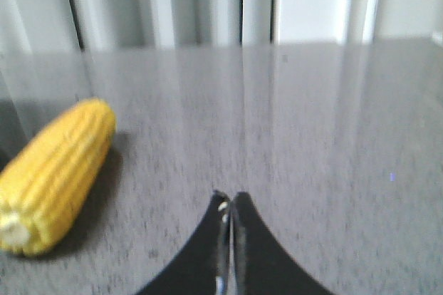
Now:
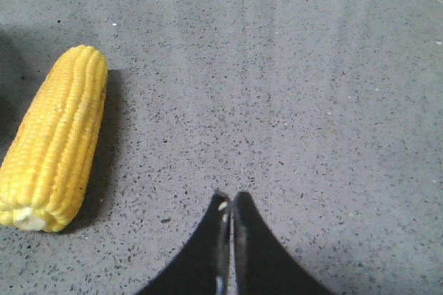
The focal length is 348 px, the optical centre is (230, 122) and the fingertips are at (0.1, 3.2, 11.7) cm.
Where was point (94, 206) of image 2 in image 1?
[80, 239]
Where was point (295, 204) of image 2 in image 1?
[291, 244]
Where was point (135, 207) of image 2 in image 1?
[123, 241]
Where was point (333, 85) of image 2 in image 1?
[326, 149]
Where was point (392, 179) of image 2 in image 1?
[389, 224]
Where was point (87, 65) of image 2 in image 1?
[98, 113]
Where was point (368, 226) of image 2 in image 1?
[368, 266]
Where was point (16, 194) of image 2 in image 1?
[9, 196]
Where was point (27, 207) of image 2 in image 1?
[16, 213]
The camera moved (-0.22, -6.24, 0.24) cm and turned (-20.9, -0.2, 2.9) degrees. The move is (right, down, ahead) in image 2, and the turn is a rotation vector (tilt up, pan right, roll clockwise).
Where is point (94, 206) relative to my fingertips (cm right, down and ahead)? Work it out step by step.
In image 1: (80, 239)
Lens distortion: small
With the camera's turn undone = (80, 239) rotated by (20.9, 0.2, -2.9) degrees = (92, 115)
Disparity in y = 115 - 206 = -91 px
Pixels from centre = 115 - 122 = -7 px
Depth = (focal length × move down - pixels from centre × move ahead) / disparity = (348 × (-6.24) - (-7) × 0.24) / (-91) = (-2171.52 - (-1.68)) / (-91) = -2169.84 / (-91) = 23.8 cm
Right of the camera = (x - centre x) × depth / focal length = (94 - 230) × 23.8 / 348 = -9.3 cm
Down from the camera = (y - centre y) × depth / focal length = (206 - 122) × 23.8 / 348 = 5.7 cm
From the fingertips = (right, down, depth) - fingertips = (-9.3, 5.7, 23.8) - (0.1, 3.2, 11.7) = (-9.4, 2.5, 12.1) cm
Would closing now pinch that exact spot? no
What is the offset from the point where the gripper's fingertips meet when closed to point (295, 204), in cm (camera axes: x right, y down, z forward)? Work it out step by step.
In image 1: (291, 244)
Lens distortion: small
With the camera's turn undone = (291, 244) rotated by (20.9, 0.2, -2.9) degrees = (292, 109)
Disparity in y = 109 - 204 = -95 px
Pixels from centre = 109 - 122 = -13 px
Depth = (focal length × move down - pixels from centre × move ahead) / disparity = (348 × (-6.24) - (-13) × 0.24) / (-95) = (-2171.52 - (-3.12)) / (-95) = -2168.4 / (-95) = 22.8 cm
Right of the camera = (x - centre x) × depth / focal length = (295 - 230) × 22.8 / 348 = 4.3 cm
Down from the camera = (y - centre y) × depth / focal length = (204 - 122) × 22.8 / 348 = 5.4 cm
From the fingertips = (right, down, depth) - fingertips = (4.3, 5.4, 22.8) - (0.1, 3.2, 11.7) = (4.2, 2.2, 11.1) cm
Would closing now pinch that exact spot? no
